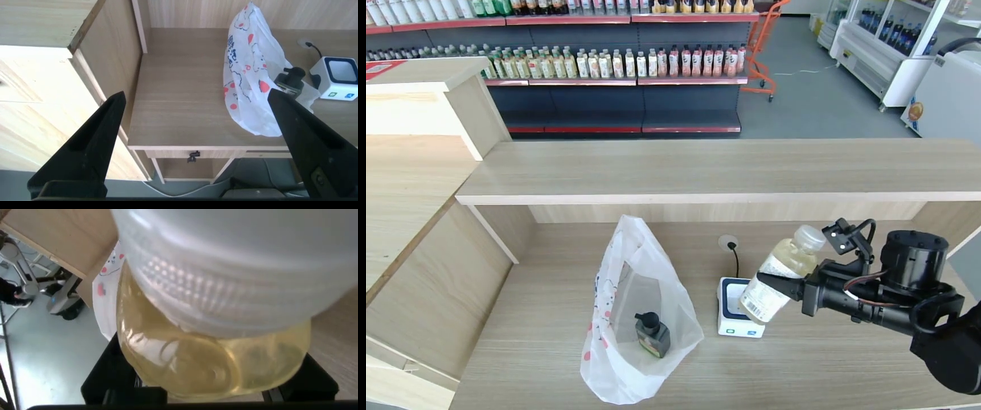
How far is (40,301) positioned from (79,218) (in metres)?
2.138

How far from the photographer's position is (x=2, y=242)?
4.206ft

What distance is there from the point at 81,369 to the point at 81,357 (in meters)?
0.106

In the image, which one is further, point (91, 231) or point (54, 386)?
point (54, 386)

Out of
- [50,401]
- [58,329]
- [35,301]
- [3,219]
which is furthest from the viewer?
[35,301]

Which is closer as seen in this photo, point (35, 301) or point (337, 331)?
point (337, 331)

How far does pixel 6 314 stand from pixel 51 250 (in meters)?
2.629

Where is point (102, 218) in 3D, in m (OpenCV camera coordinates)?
(-0.262, -0.307, 0.611)

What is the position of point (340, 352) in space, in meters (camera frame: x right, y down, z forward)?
(0.234, 0.062, 0.263)

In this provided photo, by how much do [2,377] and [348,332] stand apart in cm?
256.3

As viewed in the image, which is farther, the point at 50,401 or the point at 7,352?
the point at 7,352

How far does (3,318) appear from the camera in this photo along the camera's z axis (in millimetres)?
2354

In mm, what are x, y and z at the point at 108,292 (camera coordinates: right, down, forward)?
(-147, -35, 380)

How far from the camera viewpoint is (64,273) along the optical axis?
1.735m

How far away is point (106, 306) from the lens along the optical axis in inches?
14.65

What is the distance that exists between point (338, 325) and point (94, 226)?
2.288 feet

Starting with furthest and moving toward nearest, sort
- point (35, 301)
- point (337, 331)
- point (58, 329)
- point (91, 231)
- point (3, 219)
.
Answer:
1. point (35, 301)
2. point (58, 329)
3. point (91, 231)
4. point (3, 219)
5. point (337, 331)

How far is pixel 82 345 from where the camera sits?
1566mm

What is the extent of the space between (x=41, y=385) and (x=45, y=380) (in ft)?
0.180

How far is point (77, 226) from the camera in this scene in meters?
0.582

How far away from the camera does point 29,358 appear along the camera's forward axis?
1.780m

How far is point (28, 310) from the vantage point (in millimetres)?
2224

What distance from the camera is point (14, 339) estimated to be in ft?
6.740
